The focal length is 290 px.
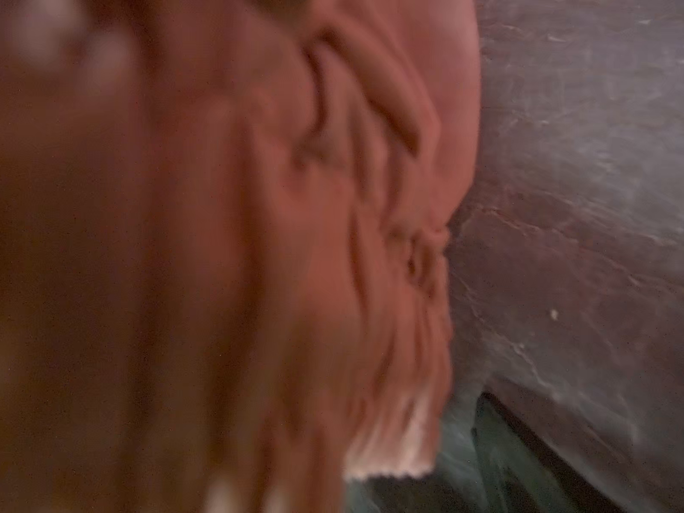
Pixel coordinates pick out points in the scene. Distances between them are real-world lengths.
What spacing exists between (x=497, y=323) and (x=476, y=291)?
0.55 inches

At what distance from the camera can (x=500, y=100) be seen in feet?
0.538

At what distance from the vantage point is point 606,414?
0.093 meters

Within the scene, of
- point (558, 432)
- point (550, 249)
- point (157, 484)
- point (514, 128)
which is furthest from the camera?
point (514, 128)

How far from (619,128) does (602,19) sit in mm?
89

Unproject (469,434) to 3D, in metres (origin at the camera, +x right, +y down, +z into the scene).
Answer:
(0.044, 0.057, 0.100)

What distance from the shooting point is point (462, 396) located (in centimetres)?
10.6

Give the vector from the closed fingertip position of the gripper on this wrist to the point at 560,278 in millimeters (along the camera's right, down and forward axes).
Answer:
(87, -40, 19)

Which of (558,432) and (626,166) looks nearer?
(558,432)

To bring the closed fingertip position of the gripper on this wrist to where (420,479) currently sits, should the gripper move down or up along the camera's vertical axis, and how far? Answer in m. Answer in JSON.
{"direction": "down", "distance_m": 0.022}

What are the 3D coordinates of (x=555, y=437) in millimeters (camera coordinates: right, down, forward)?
(68, 54, 94)

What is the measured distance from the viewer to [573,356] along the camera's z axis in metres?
0.102

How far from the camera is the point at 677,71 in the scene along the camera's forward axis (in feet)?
0.464

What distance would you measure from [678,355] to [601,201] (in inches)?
2.34

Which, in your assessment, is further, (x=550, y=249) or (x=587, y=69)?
(x=587, y=69)

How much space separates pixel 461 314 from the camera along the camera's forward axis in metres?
0.118

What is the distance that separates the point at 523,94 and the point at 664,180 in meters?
0.077

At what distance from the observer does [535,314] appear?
0.111m

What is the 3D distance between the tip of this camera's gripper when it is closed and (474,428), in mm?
45

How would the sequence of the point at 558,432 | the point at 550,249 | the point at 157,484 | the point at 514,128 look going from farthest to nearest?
1. the point at 514,128
2. the point at 550,249
3. the point at 558,432
4. the point at 157,484

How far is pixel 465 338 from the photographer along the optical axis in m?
0.114

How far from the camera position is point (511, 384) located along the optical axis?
104mm

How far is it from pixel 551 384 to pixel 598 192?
82mm

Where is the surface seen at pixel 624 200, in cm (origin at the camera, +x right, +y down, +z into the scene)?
(11.9, -2.2, 12.1)

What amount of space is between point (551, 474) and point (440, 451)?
0.138ft

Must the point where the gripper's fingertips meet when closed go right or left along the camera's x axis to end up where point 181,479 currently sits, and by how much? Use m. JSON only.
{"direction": "left", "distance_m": 0.031}

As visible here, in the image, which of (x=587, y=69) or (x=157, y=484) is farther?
(x=587, y=69)
